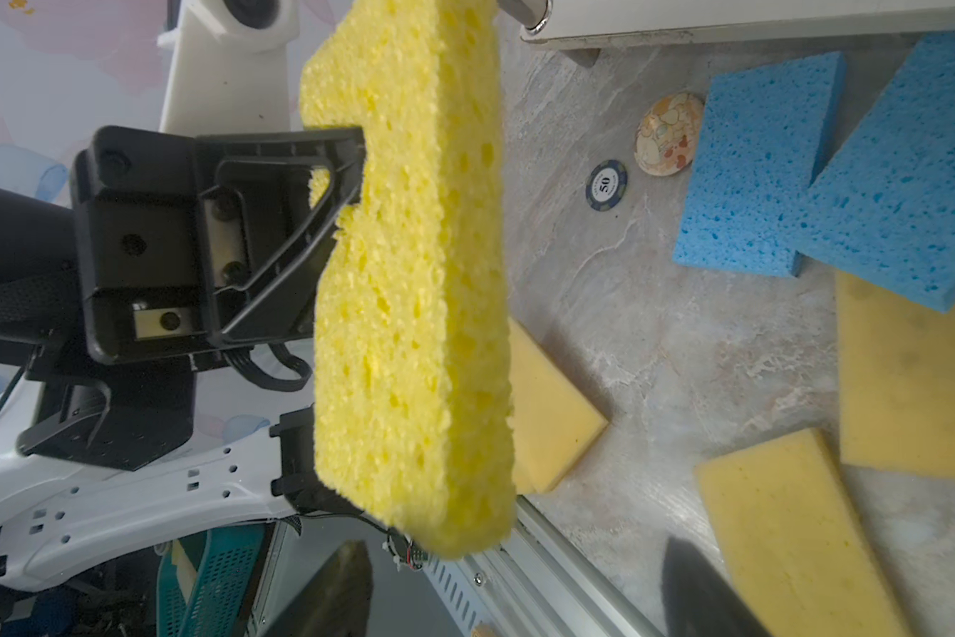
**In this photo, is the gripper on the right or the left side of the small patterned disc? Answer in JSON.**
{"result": "left"}

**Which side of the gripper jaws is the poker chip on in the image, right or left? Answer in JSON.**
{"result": "right"}

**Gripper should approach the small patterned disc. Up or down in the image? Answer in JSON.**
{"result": "up"}

